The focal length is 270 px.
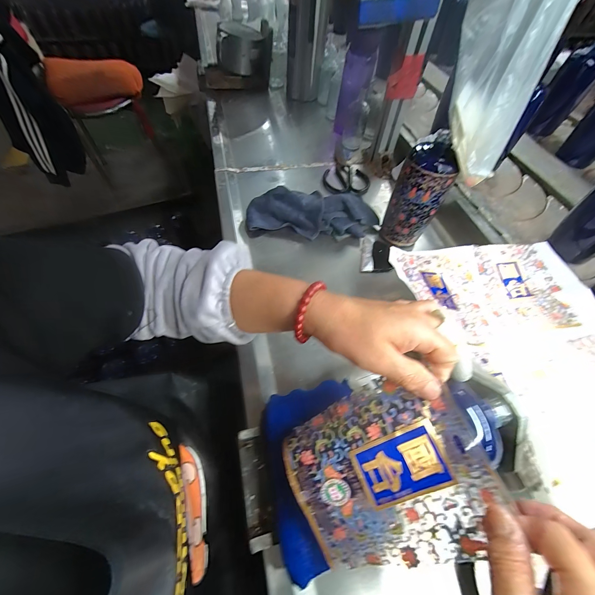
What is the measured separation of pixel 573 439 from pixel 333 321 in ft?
1.089

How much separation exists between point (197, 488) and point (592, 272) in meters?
0.719

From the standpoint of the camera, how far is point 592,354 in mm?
366

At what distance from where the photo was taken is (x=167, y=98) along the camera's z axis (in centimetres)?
165.5

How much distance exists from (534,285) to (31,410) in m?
0.599

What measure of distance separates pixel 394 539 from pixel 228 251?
27.6 centimetres

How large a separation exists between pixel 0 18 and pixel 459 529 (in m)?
1.884

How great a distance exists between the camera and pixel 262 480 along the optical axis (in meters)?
0.292

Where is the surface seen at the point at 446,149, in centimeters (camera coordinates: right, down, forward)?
(21.8, -21.7, 39.9)

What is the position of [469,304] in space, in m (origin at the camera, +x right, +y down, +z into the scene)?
(0.251, 0.010, 0.397)

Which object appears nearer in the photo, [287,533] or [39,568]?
[39,568]

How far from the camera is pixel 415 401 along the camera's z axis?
22.2 cm

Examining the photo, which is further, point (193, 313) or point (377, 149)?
point (377, 149)

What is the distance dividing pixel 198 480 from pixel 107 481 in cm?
19.2

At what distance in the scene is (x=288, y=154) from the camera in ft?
3.173

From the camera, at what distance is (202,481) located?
0.331 meters

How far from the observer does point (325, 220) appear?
50.1 cm

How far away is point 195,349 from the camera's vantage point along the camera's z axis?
0.871 meters

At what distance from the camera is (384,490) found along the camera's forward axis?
0.210 meters

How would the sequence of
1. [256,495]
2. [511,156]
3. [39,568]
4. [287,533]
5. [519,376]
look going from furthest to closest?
[511,156], [519,376], [256,495], [287,533], [39,568]

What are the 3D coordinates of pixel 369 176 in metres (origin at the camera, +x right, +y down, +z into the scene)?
(0.179, -0.300, 0.672)

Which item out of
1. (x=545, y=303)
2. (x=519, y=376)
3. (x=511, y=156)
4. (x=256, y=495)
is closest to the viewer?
(x=256, y=495)

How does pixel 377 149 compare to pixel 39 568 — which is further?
pixel 377 149
